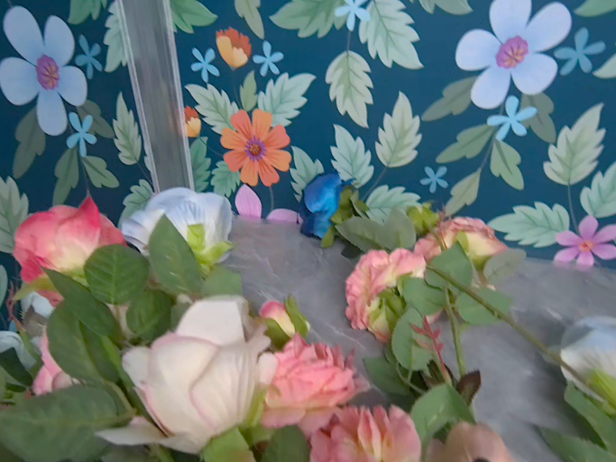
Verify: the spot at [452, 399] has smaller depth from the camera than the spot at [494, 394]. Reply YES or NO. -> YES.
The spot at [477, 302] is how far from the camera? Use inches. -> Depth: 11.9 in.
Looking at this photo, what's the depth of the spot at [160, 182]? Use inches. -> It's about 19.3 in away.
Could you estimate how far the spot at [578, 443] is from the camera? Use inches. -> The camera is 9.5 in from the spot at [578, 443].
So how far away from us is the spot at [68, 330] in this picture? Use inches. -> Looks like 7.6 in.
